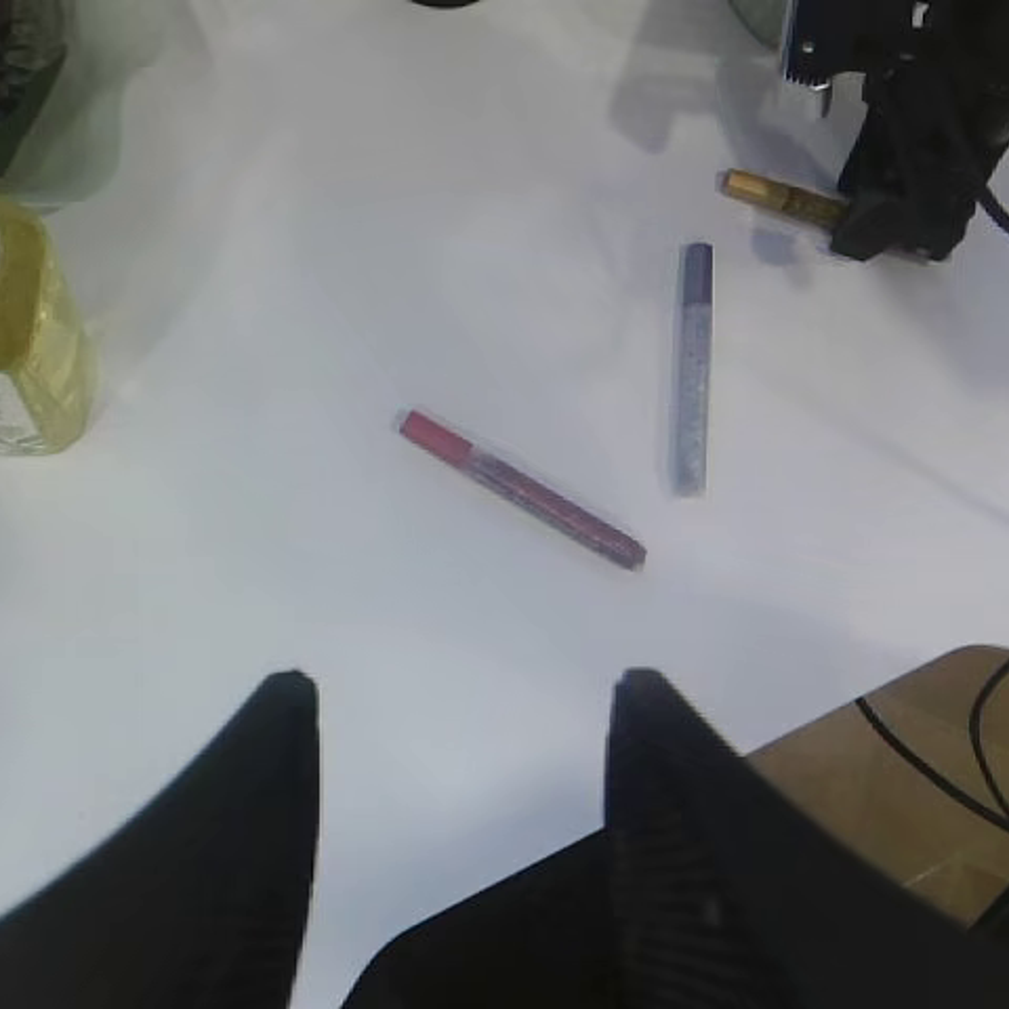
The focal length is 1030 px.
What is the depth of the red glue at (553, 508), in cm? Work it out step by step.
Physical size ≈ 13.4 cm
Edges: (400, 416), (644, 564)
Size in pixels = √((644 − 400)² + (564 − 416)²) = 285 px
Depth = focal length × physical size ÷ size in pixels = 1030 × 13.4 ÷ 285 = 48.4 cm
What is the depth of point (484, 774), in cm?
45.7
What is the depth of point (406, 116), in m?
0.52
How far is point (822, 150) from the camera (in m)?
0.56
